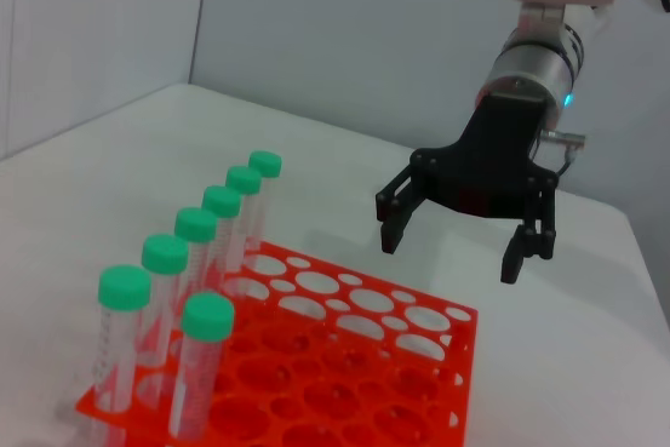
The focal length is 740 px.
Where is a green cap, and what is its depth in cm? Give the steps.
Pixel: (208, 313)
Endpoints: (182, 317), (233, 317)
Apparent size = 233 - 182 = 51 px
Physical size ≈ 2.0 cm
Distance = focal length * physical size / apparent size = 740 * 2.0 / 51 = 29.0 cm
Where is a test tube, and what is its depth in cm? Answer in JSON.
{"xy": [125, 285], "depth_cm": 29.6}
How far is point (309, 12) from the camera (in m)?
0.91
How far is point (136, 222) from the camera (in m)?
0.60
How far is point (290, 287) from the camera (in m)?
0.47
